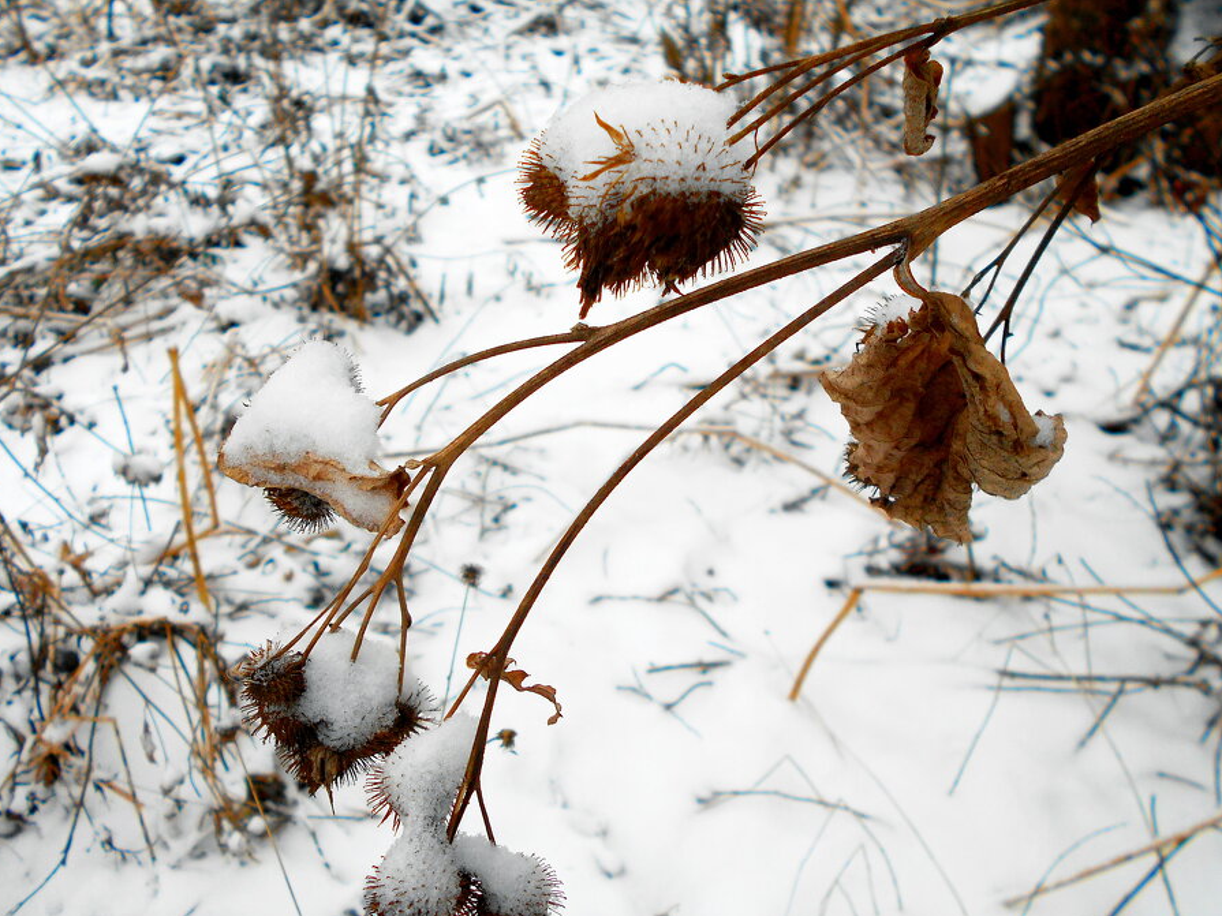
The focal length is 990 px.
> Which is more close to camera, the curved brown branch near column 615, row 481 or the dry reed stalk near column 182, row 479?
The nearer one is the curved brown branch.
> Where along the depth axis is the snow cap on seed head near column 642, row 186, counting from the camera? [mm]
It's 188 millimetres away.
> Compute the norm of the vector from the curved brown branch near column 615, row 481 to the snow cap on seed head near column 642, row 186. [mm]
Around 57 millimetres.
